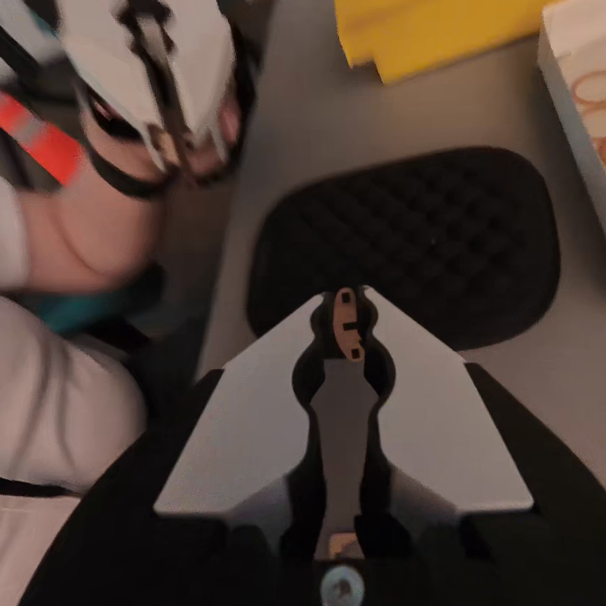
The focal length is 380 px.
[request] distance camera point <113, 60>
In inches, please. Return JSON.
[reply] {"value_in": 5.7}
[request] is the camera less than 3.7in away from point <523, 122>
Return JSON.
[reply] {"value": false}
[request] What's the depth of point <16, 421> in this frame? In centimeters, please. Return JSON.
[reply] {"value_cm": 32.4}
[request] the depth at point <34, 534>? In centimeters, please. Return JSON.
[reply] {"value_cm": 29.8}
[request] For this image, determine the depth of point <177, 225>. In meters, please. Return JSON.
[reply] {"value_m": 1.635}
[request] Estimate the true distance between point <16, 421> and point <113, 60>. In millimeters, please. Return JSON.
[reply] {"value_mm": 297}
